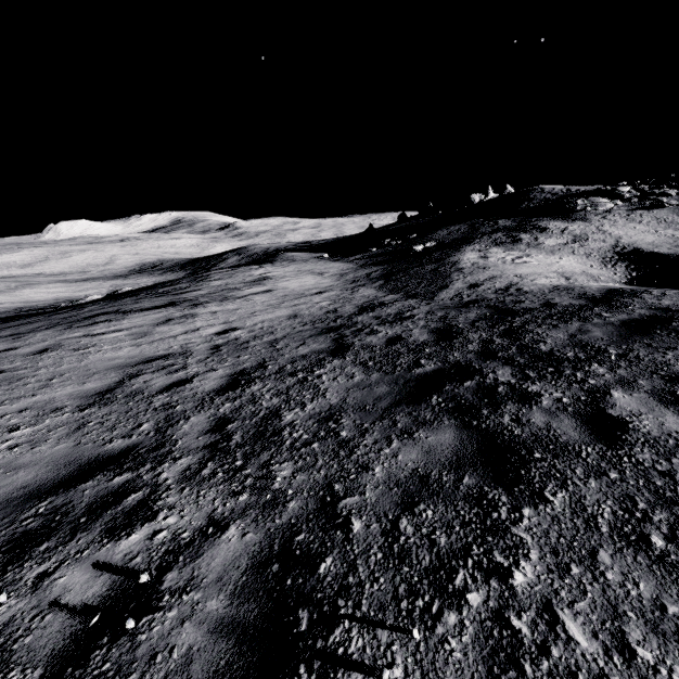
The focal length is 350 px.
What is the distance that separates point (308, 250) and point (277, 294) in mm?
42148

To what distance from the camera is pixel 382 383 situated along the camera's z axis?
5018 mm

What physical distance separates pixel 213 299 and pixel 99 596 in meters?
12.9

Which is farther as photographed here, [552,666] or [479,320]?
[479,320]

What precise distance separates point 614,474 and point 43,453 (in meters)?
5.69

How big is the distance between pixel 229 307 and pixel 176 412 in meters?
8.30

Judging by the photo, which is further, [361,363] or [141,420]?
[361,363]

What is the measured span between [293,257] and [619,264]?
1198 inches

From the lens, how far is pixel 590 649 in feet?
5.32

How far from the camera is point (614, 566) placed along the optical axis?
6.51 feet

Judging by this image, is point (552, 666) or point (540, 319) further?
point (540, 319)

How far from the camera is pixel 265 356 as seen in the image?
700cm

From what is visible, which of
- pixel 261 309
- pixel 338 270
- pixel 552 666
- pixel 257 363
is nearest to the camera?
pixel 552 666

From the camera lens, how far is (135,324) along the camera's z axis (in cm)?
1039

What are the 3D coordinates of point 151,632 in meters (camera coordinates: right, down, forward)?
(-1.08, 1.68, 1.97)

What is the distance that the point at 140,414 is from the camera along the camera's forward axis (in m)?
4.81

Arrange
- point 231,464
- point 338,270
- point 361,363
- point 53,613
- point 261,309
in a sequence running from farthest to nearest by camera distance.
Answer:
1. point 338,270
2. point 261,309
3. point 361,363
4. point 231,464
5. point 53,613

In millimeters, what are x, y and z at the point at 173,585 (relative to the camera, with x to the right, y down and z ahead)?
(-1091, 1607, 2257)

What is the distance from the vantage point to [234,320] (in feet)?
34.8

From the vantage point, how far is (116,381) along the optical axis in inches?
244

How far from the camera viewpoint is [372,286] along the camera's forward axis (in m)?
15.0

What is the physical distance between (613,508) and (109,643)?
325cm

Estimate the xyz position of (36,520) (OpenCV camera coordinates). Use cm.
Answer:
(-258, 153, 292)
